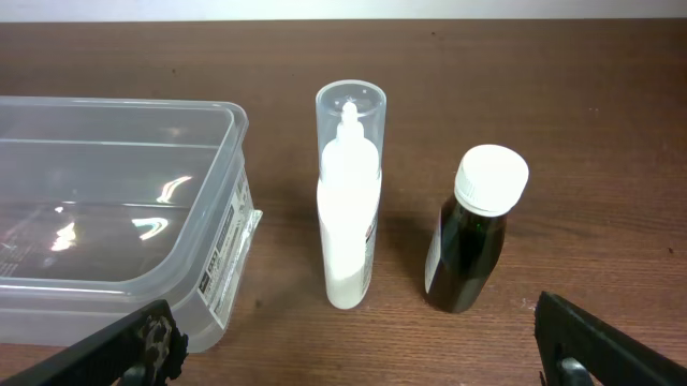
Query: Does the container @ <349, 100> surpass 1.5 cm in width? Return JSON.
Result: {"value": true}
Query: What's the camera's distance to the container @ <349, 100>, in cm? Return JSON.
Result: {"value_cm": 14.9}
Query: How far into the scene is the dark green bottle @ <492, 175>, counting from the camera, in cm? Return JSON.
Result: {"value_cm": 15.5}
